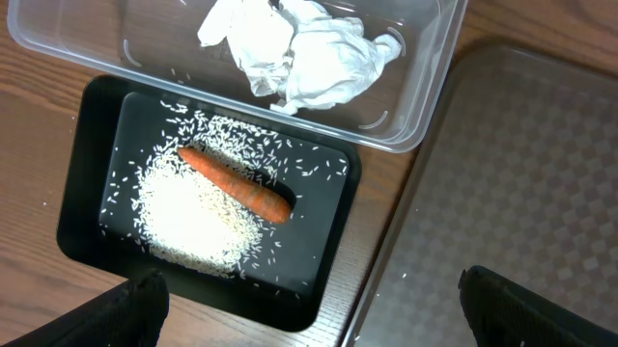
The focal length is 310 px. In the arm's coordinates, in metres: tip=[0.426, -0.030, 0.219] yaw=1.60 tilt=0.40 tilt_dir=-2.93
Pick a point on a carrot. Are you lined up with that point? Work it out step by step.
Carrot: pixel (258, 199)
Spot straight below the gripper: (326, 192)
Error right in the image ~ -0.064 m
Error up in the image ~ -0.005 m
Image right, in the arm's axes = (cos(yaw), sin(yaw)) = (cos(1.60), sin(1.60)) = (-0.029, 1.000)
Image up, in the arm's axes = (-sin(yaw), cos(yaw)) = (-1.000, -0.029)
Move = error right * image right + error up * image up = -0.064 * (-0.029, 1.000) + (-0.005) * (-1.000, -0.029) = (0.007, -0.064) m
Target = tip + move = (0.426, -0.030) + (0.007, -0.064) = (0.433, -0.094) m
Length of the move = sqrt(0.007**2 + (-0.064)**2) = 0.064 m
Lined up (within 0.02 m)? 0.064 >= 0.02, so no
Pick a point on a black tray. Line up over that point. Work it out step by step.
Black tray: pixel (123, 114)
Spot straight below the gripper: (326, 192)
Error right in the image ~ -0.219 m
Error up in the image ~ 0.079 m
Image right, in the arm's axes = (cos(yaw), sin(yaw)) = (cos(1.60), sin(1.60)) = (-0.029, 1.000)
Image up, in the arm's axes = (-sin(yaw), cos(yaw)) = (-1.000, -0.029)
Move = error right * image right + error up * image up = -0.219 * (-0.029, 1.000) + 0.079 * (-1.000, -0.029) = (-0.073, -0.221) m
Target = tip + move = (0.426, -0.030) + (-0.073, -0.221) = (0.353, -0.251) m
Length of the move = sqrt((-0.073)**2 + (-0.221)**2) = 0.233 m
Lined up already (within 0.02 m)? 0.233 >= 0.02, so no
